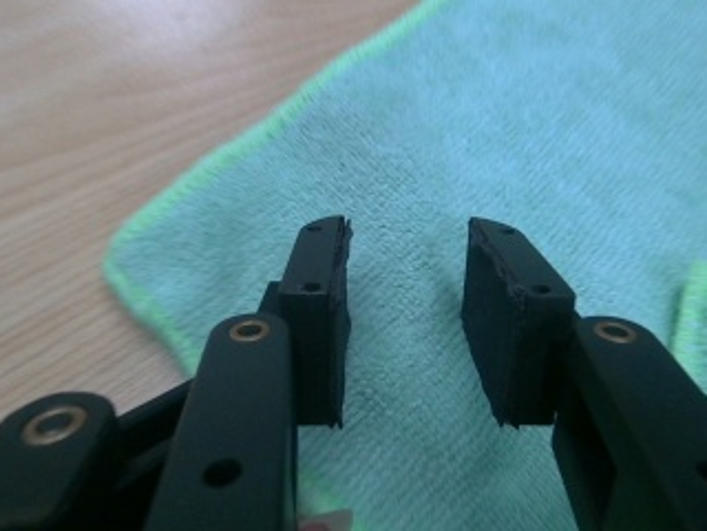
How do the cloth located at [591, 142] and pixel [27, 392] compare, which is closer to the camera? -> Pixel [27, 392].
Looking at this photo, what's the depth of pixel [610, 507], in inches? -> Maybe 2 in.
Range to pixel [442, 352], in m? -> About 0.10 m from the camera.
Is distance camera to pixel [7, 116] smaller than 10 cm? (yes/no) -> No
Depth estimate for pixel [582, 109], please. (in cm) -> The camera is 14 cm from pixel [582, 109].
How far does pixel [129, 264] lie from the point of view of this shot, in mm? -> It's roughly 123 mm from the lens.
